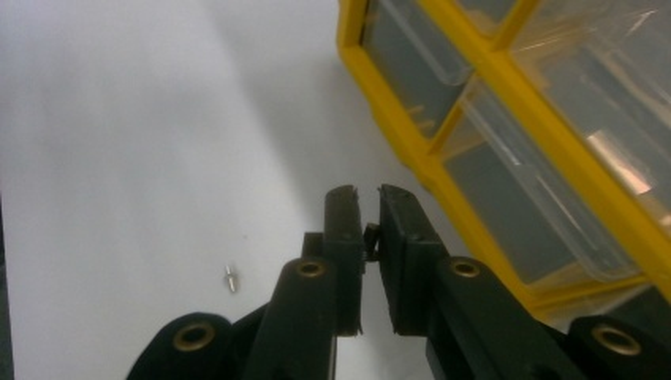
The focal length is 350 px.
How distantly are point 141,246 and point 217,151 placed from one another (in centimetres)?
8.7

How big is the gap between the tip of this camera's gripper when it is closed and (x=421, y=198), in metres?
0.165

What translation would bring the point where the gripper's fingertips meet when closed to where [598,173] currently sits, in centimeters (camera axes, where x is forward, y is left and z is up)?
(3.3, -10.3, 1.4)

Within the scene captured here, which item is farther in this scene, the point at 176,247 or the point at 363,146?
the point at 363,146

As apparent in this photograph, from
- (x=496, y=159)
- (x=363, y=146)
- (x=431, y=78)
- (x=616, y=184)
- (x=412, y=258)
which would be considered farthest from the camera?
(x=363, y=146)

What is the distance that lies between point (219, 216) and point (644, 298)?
24.0 cm

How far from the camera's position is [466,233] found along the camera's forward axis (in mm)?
239

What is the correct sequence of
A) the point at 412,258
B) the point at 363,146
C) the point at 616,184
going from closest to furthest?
the point at 412,258 < the point at 616,184 < the point at 363,146

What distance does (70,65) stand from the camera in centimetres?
28.7

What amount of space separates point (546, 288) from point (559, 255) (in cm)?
2.5

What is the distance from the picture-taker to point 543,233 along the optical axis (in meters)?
0.195

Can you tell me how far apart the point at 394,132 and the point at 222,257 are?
0.514 ft

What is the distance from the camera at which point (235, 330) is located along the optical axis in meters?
0.060

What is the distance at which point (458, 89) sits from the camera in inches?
8.07

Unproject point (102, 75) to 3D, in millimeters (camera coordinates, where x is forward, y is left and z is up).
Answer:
(287, 195, 96)

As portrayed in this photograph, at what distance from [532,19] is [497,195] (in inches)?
4.04

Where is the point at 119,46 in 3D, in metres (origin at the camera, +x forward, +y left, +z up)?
(0.301, 0.190, 0.126)

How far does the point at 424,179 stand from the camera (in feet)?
0.839

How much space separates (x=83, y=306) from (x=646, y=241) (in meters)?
0.294

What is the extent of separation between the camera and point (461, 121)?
0.703 feet

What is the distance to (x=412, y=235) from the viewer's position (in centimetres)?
7.6

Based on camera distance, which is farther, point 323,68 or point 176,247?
point 323,68

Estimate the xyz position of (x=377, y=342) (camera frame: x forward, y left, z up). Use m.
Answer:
(0.219, -0.027, -0.097)

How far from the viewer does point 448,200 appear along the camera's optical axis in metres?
0.244

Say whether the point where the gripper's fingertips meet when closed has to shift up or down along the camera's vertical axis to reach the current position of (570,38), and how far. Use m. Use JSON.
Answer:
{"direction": "up", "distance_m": 0.073}

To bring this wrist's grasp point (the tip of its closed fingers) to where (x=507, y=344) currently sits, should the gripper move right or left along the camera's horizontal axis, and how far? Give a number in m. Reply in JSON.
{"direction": "right", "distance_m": 0.017}

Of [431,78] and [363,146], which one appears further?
[363,146]
